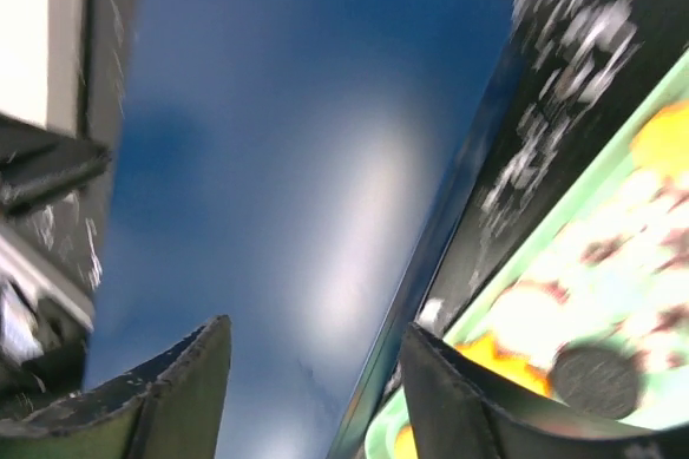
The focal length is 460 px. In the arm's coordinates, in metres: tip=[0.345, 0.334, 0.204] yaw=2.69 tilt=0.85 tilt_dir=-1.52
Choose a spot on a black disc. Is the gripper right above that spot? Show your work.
Black disc: at (598, 380)
Where the gripper would land: (416, 276)
Gap right in the image ≈ 0.091 m
Gap up in the image ≈ -0.062 m
Image right, in the arm's axes = (cos(yaw), sin(yaw)) = (cos(2.69), sin(2.69)) = (-0.900, 0.436)
Image up, in the arm's axes = (-sin(yaw), cos(yaw)) = (-0.436, -0.900)
Move = gap right · image right + gap up · image up = 0.091 · (-0.900, 0.436) + (-0.062) · (-0.436, -0.900) = (-0.055, 0.095) m
New position = tip + move = (0.345, 0.334) + (-0.055, 0.095) = (0.290, 0.429) m
Distance to move = √((-0.055)² + 0.095²) = 0.110 m
Lined up (within 0.02 m)? 0.110 ≥ 0.02, so no
